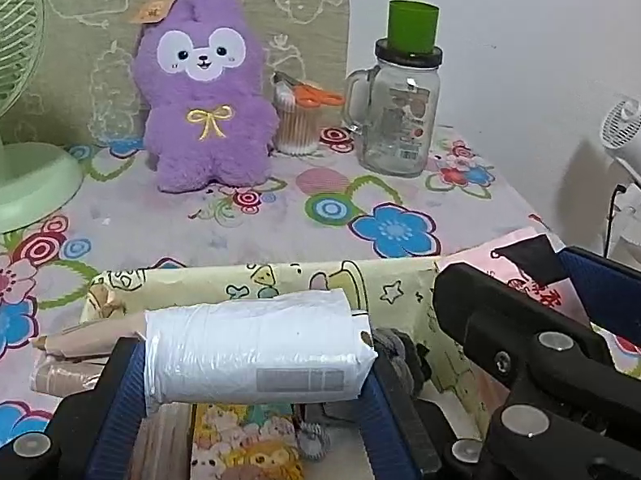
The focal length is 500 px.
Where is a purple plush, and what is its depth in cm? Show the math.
Position in the image: (199, 64)
Endpoints: (147, 100), (260, 81)
Size in pixels = √((260 − 147)² + (100 − 81)²) = 115 px
Physical size ≈ 11.7 cm
Distance = focal length × physical size / size in pixels = 500 × 11.7 / 115 = 50.9 cm
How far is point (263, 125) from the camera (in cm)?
50.1
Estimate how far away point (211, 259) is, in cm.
41.8
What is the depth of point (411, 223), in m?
0.453
